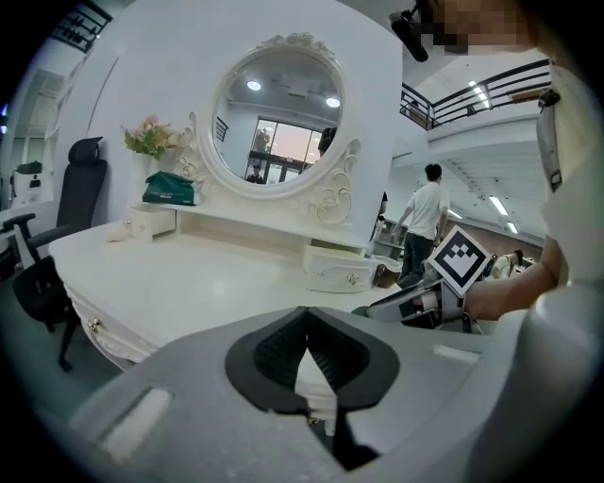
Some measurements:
Would you say point (409, 141) or point (327, 268) is farther from the camera?
A. point (327, 268) B. point (409, 141)
Answer: B.
For this image, determine the depth of point (327, 190).
A. 446 mm B. 759 mm
Answer: A.
What's farther from the viewpoint: point (302, 199) or point (285, 150)?
A. point (302, 199) B. point (285, 150)
Answer: B.
Given point (359, 205) and point (340, 237), return the one farther from the camera.
A. point (359, 205) B. point (340, 237)
Answer: A.
how far is it point (409, 141) to point (327, 190)
A. 2789 mm B. 1593 mm
Answer: A.
